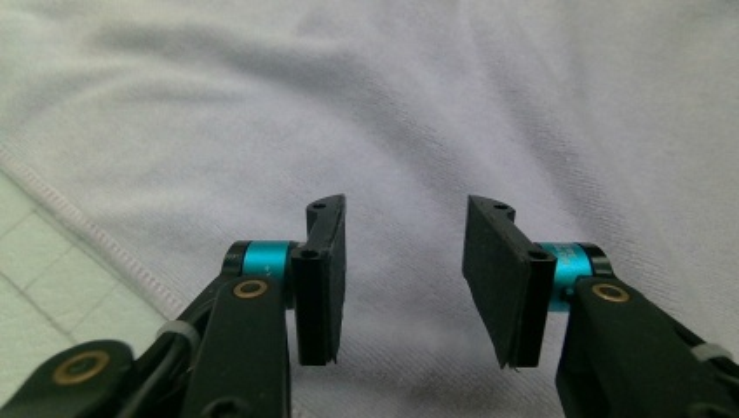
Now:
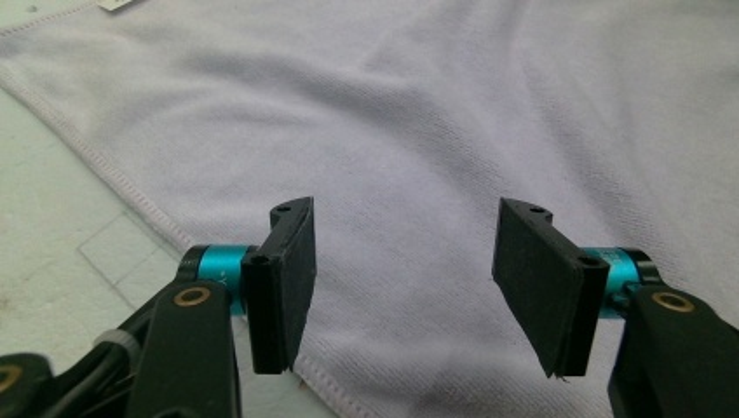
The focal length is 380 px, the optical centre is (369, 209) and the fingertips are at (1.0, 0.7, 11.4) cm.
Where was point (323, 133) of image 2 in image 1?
[251, 107]
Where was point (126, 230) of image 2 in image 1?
[36, 230]
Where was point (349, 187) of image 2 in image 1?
[278, 164]
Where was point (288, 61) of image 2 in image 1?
[211, 30]
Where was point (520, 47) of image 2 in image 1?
out of view
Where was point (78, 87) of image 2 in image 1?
out of view
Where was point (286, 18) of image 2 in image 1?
out of view
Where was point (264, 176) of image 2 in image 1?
[186, 159]
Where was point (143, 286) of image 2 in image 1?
[55, 289]
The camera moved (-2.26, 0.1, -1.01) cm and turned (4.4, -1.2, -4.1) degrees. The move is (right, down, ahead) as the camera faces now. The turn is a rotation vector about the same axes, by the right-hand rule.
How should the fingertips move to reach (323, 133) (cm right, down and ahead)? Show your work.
Same point in image 1: (251, 107)
Lens distortion: small
Corrected for the turn = (251, 107) rotated by (-4.4, 1.2, 4.1) degrees = (268, 131)
Parallax in x = 268 - 323 = -55 px
Pixels from centre = 268 - 369 = -101 px
Depth = (focal length × move right - pixels from centre × move ahead) / parallax = (380 × (-2.26) - (-101) × (-1.01)) / (-55) = (-858.8 - 102.01) / (-55) = -960.81 / (-55) = 17.5 cm
Right of the camera = (x - centre x) × depth / focal length = (323 - 369) × 17.5 / 380 = -2.1 cm
Down from the camera = (y - centre y) × depth / focal length = (133 - 209) × 17.5 / 380 = -3.5 cm
Offset = (right, down, depth) - fingertips = (-2.1, -3.5, 17.5) - (1.0, 0.7, 11.4) = (-3.1, -4.2, 6.1) cm
Between the fingers? no
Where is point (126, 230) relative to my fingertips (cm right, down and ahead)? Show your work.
Same point in image 1: (36, 230)
Lens distortion: small
Corrected for the turn = (36, 230) rotated by (-4.4, 1.2, 4.1) degrees = (47, 235)
Parallax in x = 47 - 126 = -79 px
Pixels from centre = 47 - 369 = -322 px
Depth = (focal length × move right - pixels from centre × move ahead) / parallax = (380 × (-2.26) - (-322) × (-1.01)) / (-79) = (-858.8 - 325.22) / (-79) = -1184.02 / (-79) = 15.0 cm
Right of the camera ≈ -9.8 cm
Down from the camera ≈ 0.9 cm
Offset = (right, down, depth) - fingertips = (-9.8, 0.9, 15.0) - (1.0, 0.7, 11.4) = (-10.8, 0.2, 3.6) cm
Between the fingers? no
